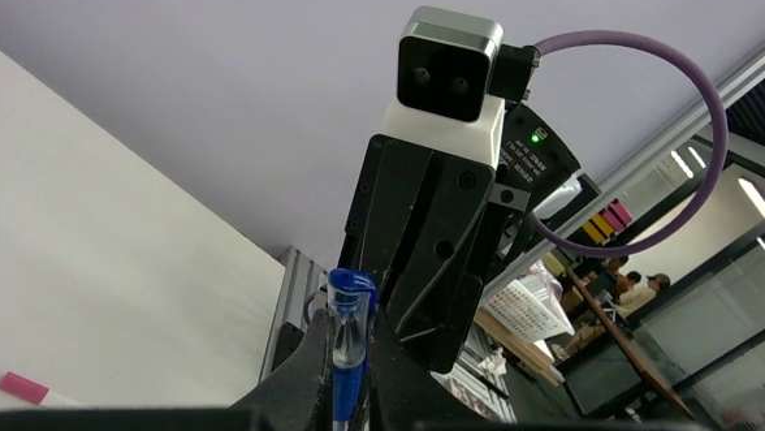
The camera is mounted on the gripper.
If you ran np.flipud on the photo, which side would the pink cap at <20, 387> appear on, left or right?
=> Left.
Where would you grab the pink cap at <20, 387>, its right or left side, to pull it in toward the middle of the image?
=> Right.
